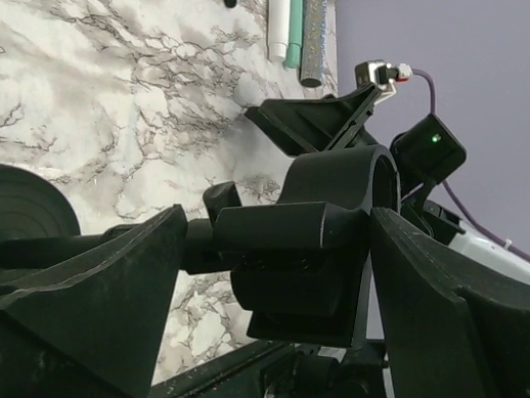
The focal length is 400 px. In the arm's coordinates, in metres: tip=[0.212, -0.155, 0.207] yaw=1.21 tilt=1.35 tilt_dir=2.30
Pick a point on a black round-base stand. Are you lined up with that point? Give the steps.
Black round-base stand: pixel (11, 204)
Spot straight below the gripper: (278, 218)
Offset right in the image ~ 0.013 m, ignoring height (the point only appears left of the landing spot because of the viewpoint)
Offset up in the image ~ 0.013 m
Image right, in the arm's axes = (cos(yaw), sin(yaw)) = (cos(1.21), sin(1.21)) = (0.353, 0.936)
Image up, in the arm's axes = (-sin(yaw), cos(yaw)) = (-0.936, 0.353)
Move = offset right * image right + offset up * image up = 0.013 * (0.353, 0.936) + 0.013 * (-0.936, 0.353) = (-0.008, 0.017) m
New position = tip + move = (0.212, -0.155) + (-0.008, 0.017) = (0.204, -0.138) m
Distance to move = sqrt((-0.008)**2 + 0.017**2) = 0.019 m
Lined up (within 0.02 m)? 0.019 < 0.02, so yes
